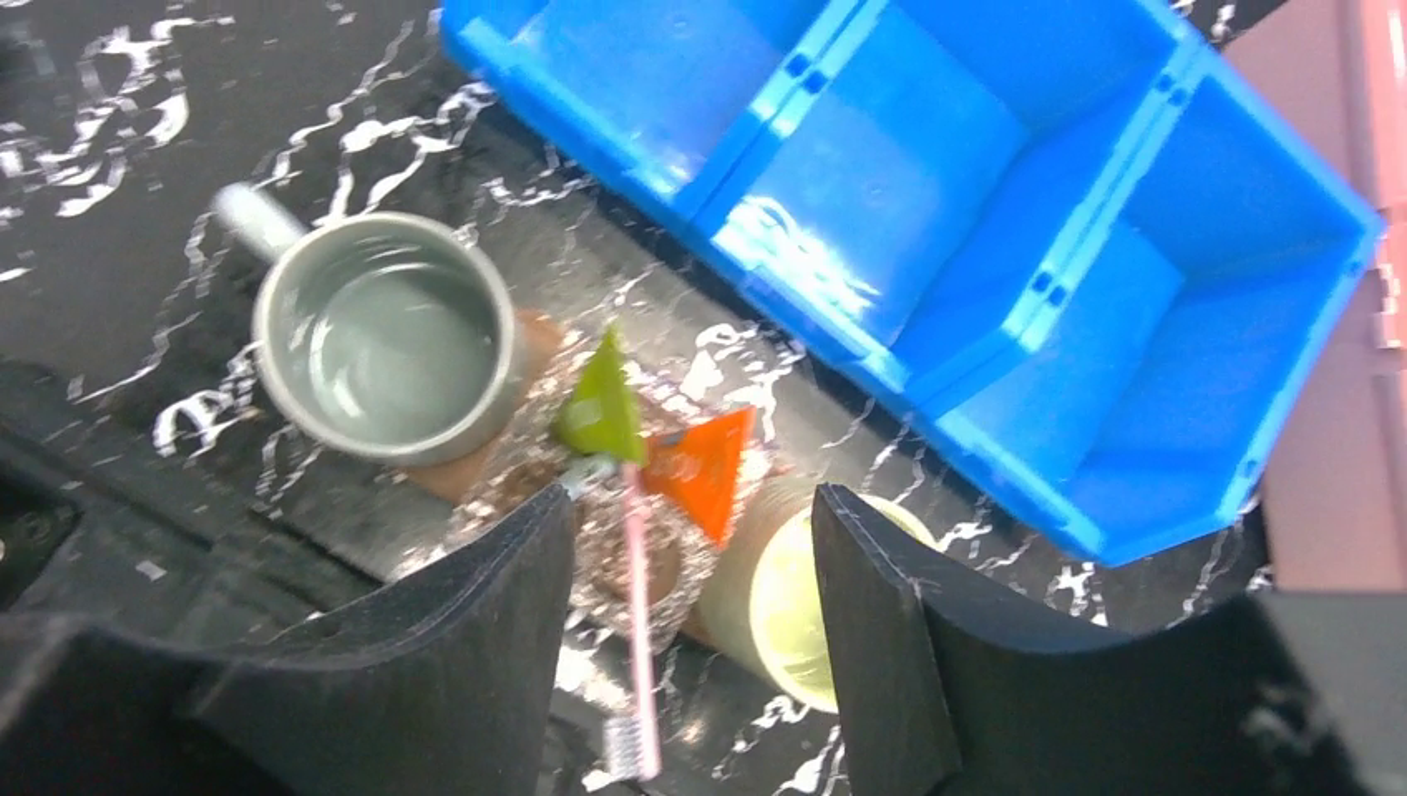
Q: Need to know how long the handle seen at 261,223 is before moving on. In metres, please.
A: ~0.034 m
Q: The handle seen at 261,223: how wide in metres?
A: ~0.020 m
Q: In this picture, how far from the camera is the handle seen at 261,223 in metres?
A: ~0.264 m
Q: Which one is closer to the lens, the grey mug or the blue bin seen at 994,186, in this image?
A: The grey mug
